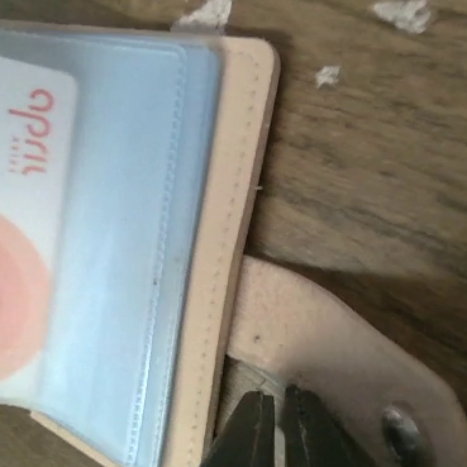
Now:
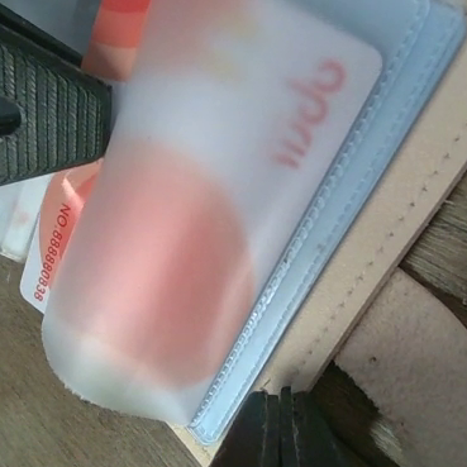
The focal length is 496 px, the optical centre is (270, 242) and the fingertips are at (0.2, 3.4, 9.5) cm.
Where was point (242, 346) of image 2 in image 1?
[146, 372]
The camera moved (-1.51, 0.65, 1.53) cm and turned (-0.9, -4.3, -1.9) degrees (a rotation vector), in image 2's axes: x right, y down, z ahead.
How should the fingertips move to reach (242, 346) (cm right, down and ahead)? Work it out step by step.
Same point in image 1: (146, 372)
Lens distortion: small
Without the rotation = (146, 372) rotated by (0.9, 4.3, 1.9) degrees = (181, 358)
Shift in x = 181 - 242 = -61 px
Pixels from centre = 181 - 270 = -89 px
Depth = (focal length * move right - pixels from centre * move ahead) / shift = (496 * (-1.51) - (-89) * 1.53) / (-61) = (-748.96 - (-136.17)) / (-61) = -612.79 / (-61) = 10.0 cm
Right of the camera = (x - centre x) * depth / focal length = (242 - 270) * 10.0 / 496 = -0.6 cm
Down from the camera = (y - centre y) * depth / focal length = (346 - 242) * 10.0 / 496 = 2.1 cm
Offset = (right, down, depth) - fingertips = (-0.6, 2.1, 10.0) - (0.2, 3.4, 9.5) = (-0.8, -1.3, 0.5) cm
Would the fingertips close on that exact spot? maybe
